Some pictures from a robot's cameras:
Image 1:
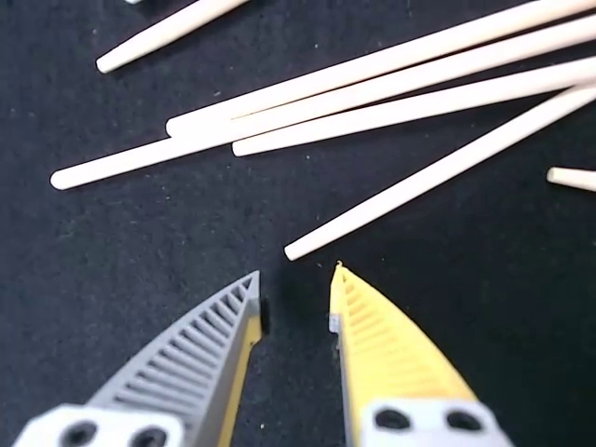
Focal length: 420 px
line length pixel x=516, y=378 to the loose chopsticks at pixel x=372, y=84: 9.3 cm.
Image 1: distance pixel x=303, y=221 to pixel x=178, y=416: 6.6 cm.
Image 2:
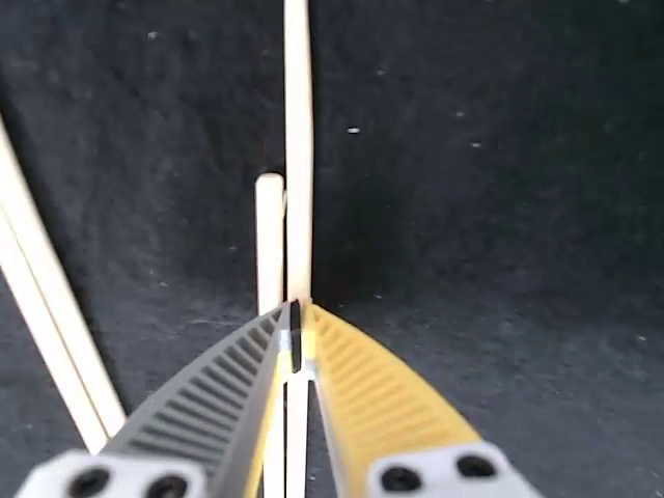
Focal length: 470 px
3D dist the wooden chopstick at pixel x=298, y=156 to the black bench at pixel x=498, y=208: 4.9 cm.
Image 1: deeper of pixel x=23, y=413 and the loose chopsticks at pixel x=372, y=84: Pixel x=23, y=413.
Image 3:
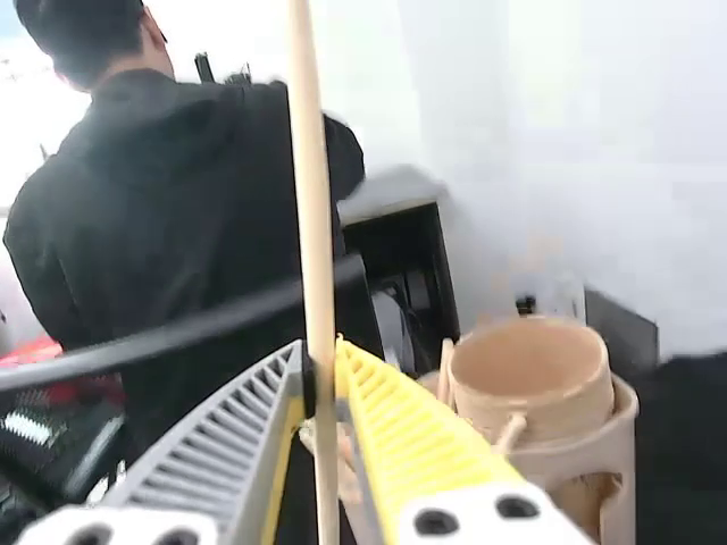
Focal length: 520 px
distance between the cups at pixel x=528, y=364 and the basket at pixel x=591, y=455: 5.8 cm.
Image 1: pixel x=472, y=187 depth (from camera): 11.9 cm.
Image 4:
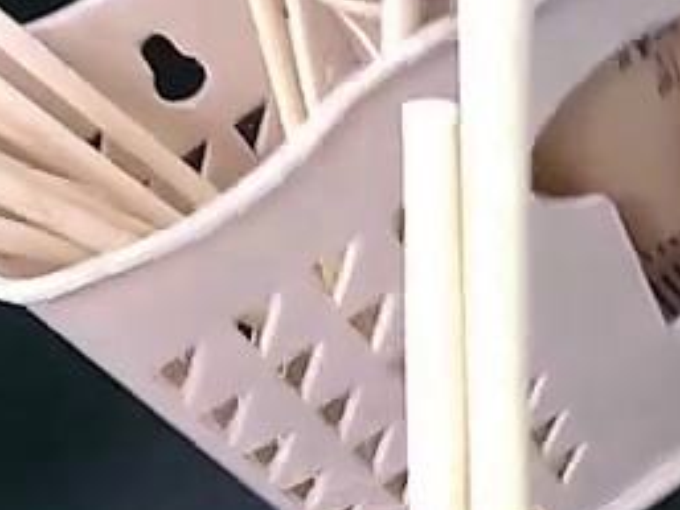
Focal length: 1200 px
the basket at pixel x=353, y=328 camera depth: 24.5 cm.
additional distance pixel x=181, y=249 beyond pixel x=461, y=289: 9.4 cm.
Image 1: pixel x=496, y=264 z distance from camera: 12.0 cm.
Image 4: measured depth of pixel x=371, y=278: 23.6 cm.
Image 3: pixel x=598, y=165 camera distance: 108.4 cm.
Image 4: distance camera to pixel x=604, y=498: 30.1 cm.
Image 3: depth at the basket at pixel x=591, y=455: 24.0 cm.
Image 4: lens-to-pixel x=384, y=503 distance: 29.2 cm.
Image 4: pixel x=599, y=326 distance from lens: 26.3 cm.
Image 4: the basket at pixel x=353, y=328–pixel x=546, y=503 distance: 8.4 cm.
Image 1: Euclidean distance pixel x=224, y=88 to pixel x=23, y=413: 13.1 cm.
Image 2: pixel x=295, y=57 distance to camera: 10.0 cm.
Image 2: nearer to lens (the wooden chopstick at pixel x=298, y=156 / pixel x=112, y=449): Pixel x=112, y=449.
